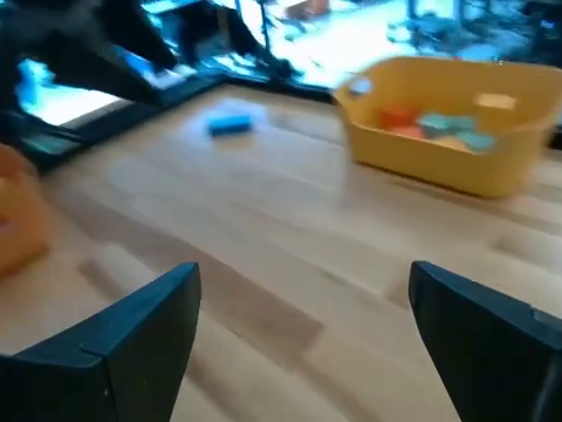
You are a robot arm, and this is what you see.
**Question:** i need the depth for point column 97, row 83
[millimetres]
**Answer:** 273 millimetres.

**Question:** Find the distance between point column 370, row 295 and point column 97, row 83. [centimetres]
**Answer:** 25.4 centimetres.

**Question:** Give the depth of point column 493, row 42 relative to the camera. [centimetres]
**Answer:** 289.2 centimetres.

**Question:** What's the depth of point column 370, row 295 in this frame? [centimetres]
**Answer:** 28.8 centimetres.

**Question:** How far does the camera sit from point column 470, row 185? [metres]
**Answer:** 0.354 metres.

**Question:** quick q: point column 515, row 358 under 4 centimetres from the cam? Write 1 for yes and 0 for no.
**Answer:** 0

